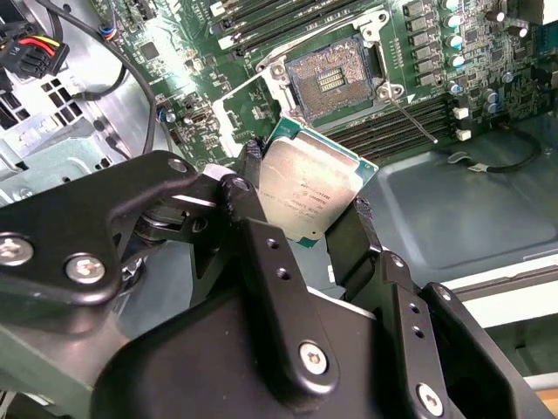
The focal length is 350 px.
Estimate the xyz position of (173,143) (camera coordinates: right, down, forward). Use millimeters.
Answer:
(-97, -60, 321)

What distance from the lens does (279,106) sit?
0.285 metres

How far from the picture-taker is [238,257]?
8.8 cm

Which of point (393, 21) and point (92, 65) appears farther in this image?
point (92, 65)

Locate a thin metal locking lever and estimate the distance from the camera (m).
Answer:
[421,128], 0.287 m

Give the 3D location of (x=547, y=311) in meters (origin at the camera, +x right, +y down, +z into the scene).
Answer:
(0.154, 0.059, 0.195)

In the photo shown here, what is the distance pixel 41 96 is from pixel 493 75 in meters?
0.348

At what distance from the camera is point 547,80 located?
0.815 ft

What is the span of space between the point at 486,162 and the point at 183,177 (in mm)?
255

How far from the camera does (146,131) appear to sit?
0.315 m

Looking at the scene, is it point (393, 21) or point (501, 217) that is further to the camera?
point (393, 21)

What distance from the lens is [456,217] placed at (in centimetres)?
24.1

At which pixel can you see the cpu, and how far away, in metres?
[313, 178], 0.142 metres

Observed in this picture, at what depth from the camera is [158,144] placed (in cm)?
32.2

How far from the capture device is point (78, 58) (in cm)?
27.8

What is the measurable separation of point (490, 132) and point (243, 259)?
29.2 centimetres

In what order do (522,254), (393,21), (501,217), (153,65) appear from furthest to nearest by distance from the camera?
(153,65) → (393,21) → (501,217) → (522,254)

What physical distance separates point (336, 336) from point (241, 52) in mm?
224

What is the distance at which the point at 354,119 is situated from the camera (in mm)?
288
